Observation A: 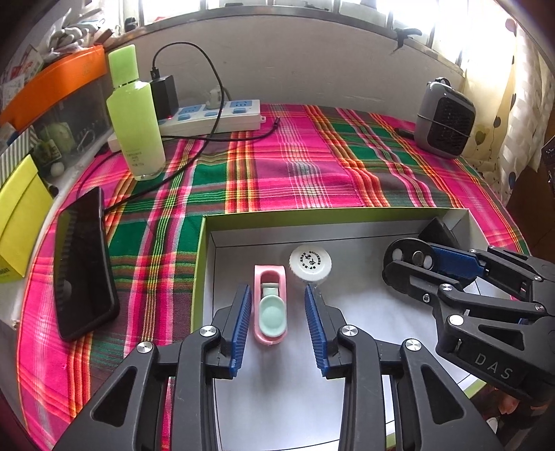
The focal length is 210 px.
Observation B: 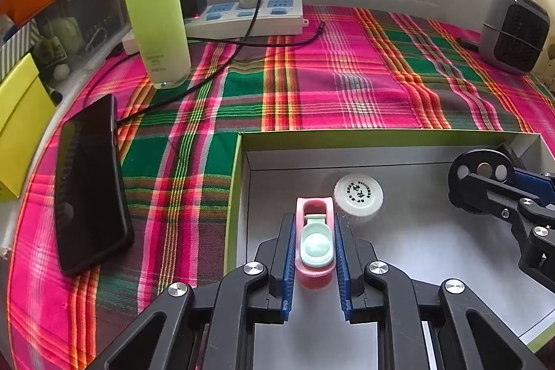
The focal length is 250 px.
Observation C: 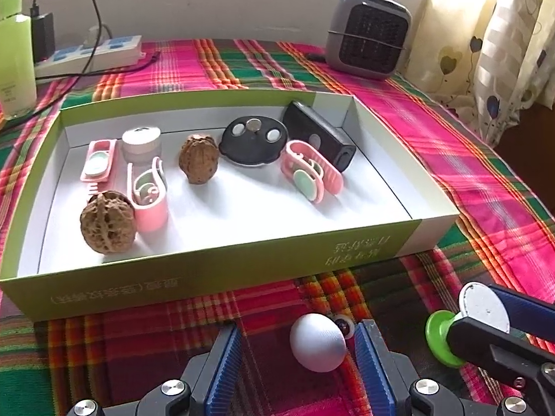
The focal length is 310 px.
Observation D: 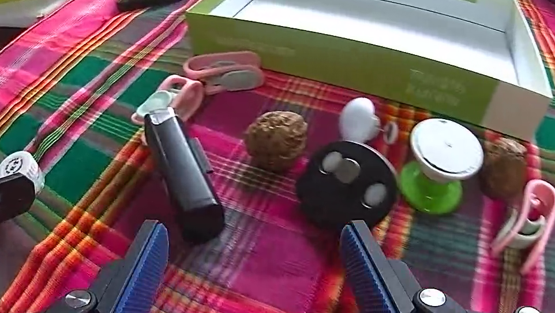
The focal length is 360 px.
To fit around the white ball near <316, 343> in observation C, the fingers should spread 0.8 in.
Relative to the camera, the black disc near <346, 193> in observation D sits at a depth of 5.7 in.
